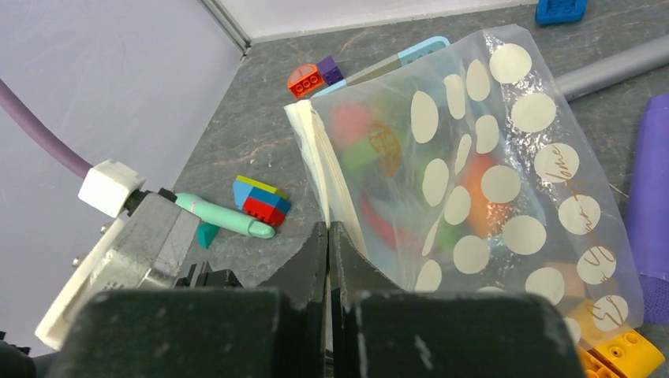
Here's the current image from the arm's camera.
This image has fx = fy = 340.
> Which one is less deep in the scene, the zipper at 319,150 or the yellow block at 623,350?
the zipper
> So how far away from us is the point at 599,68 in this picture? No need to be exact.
around 387 mm
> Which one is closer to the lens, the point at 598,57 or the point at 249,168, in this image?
the point at 598,57
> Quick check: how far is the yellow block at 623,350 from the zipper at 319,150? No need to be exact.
around 303 mm
